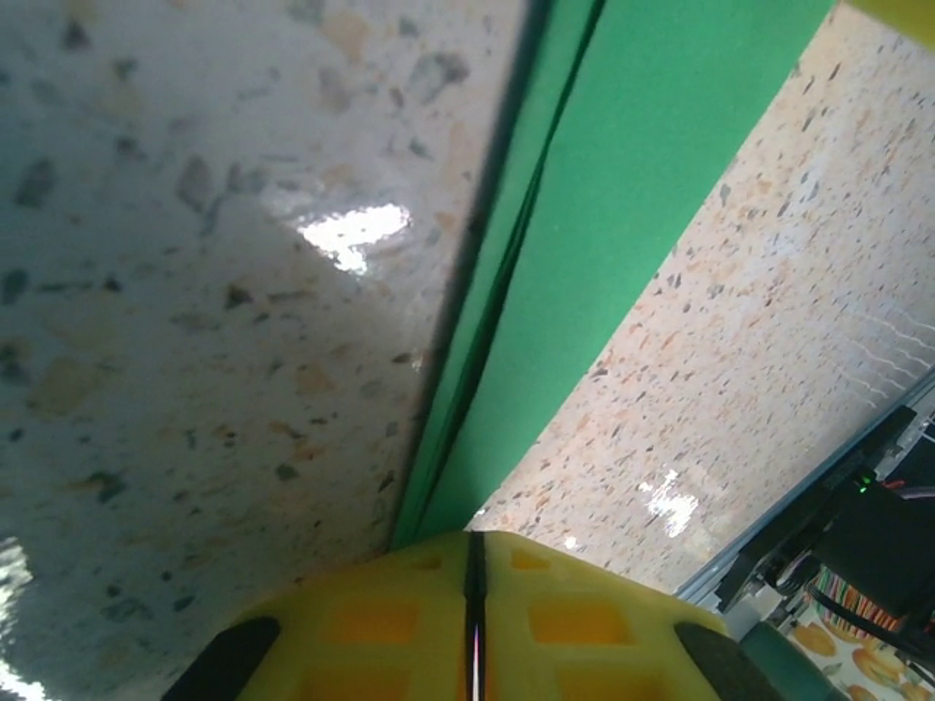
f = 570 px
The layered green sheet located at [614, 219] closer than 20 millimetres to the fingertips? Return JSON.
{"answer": false}

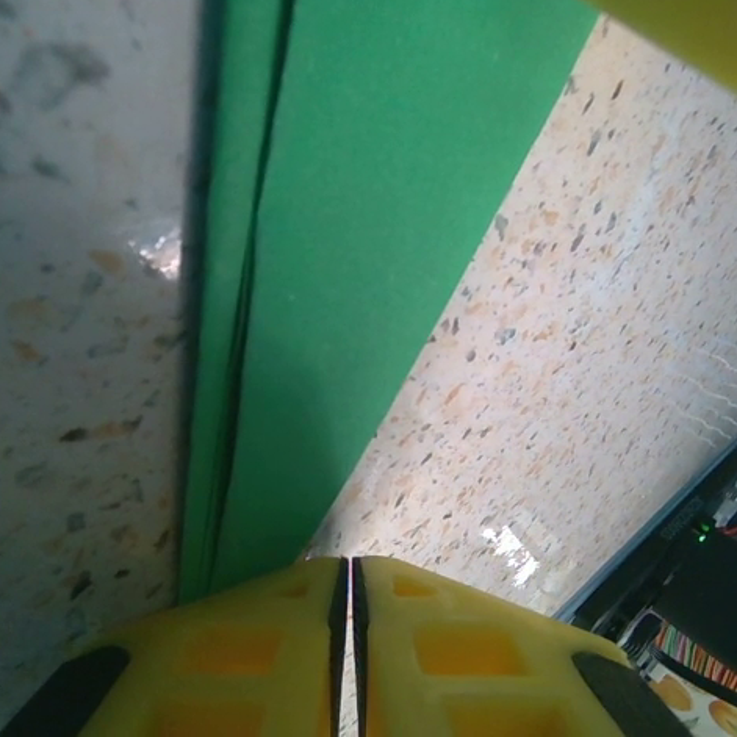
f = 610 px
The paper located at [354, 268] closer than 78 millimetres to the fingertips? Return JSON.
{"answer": true}

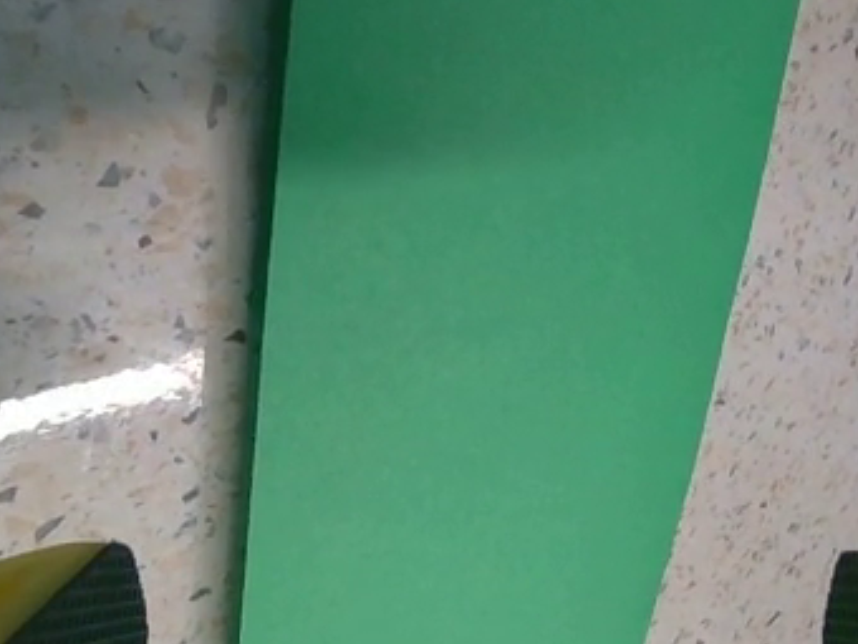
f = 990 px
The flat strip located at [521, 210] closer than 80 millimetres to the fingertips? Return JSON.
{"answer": true}

